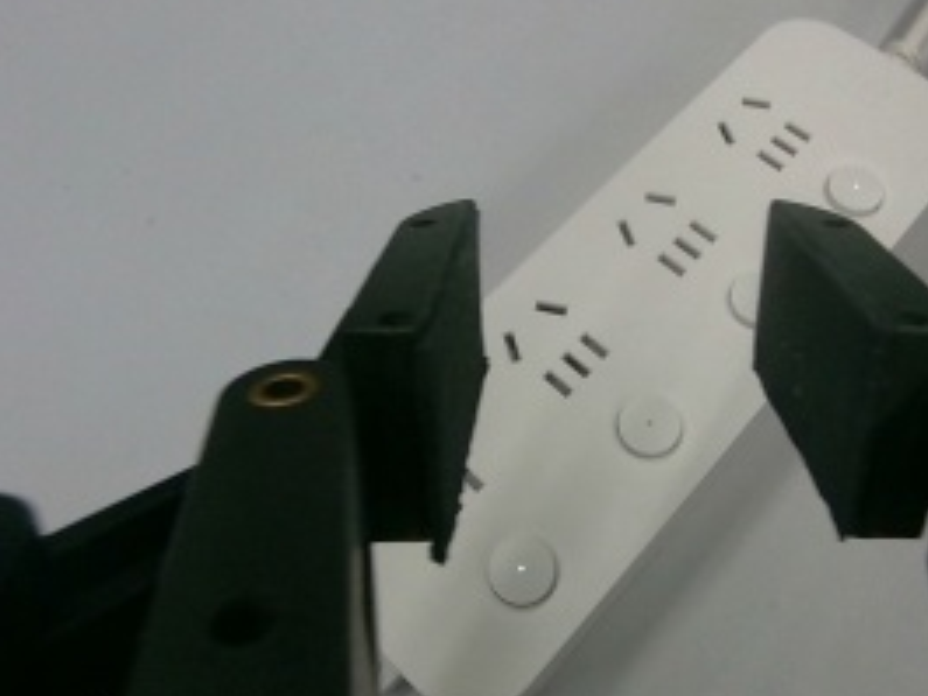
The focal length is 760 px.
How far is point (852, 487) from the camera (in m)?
0.084
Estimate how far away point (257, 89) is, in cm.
26.0
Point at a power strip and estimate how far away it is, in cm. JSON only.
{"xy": [618, 407], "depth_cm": 17.6}
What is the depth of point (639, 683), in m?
0.178
